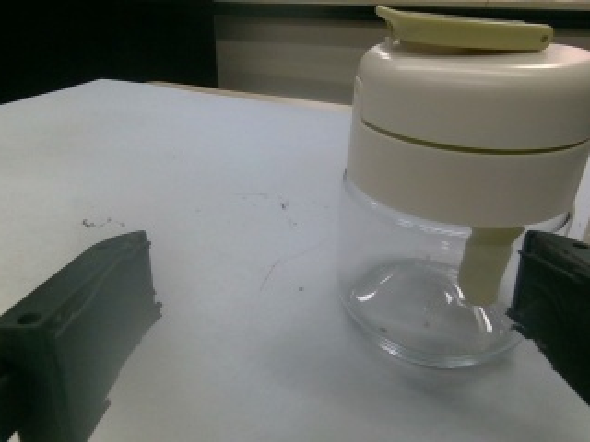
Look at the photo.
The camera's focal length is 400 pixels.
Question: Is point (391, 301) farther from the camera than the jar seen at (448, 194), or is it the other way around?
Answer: point (391, 301)

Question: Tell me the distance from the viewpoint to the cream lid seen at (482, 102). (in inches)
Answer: 4.2

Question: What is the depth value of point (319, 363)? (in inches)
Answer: 6.5

